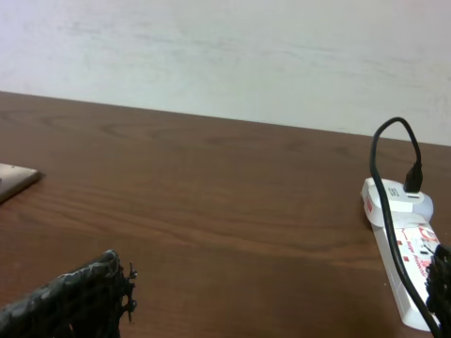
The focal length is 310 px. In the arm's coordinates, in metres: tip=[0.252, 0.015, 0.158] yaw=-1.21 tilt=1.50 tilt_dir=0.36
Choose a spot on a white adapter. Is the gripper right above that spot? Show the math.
White adapter: at (411, 206)
Where the gripper would land: below the image
Offset right in the image ~ 0.160 m
Offset up in the image ~ 0.205 m
Image right, in the arm's axes = (cos(yaw), sin(yaw)) = (cos(-1.21), sin(-1.21)) = (0.353, -0.936)
Image up, in the arm's axes = (-sin(yaw), cos(yaw)) = (0.936, 0.353)
Move = offset right * image right + offset up * image up = 0.160 * (0.353, -0.936) + 0.205 * (0.936, 0.353) = (0.248, -0.077) m
Goal = tip + move = (0.252, 0.015) + (0.248, -0.077) = (0.500, -0.062) m
Distance to move = sqrt(0.248**2 + (-0.077)**2) = 0.260 m
Lined up (within 0.02 m)? 0.260 >= 0.02, so no
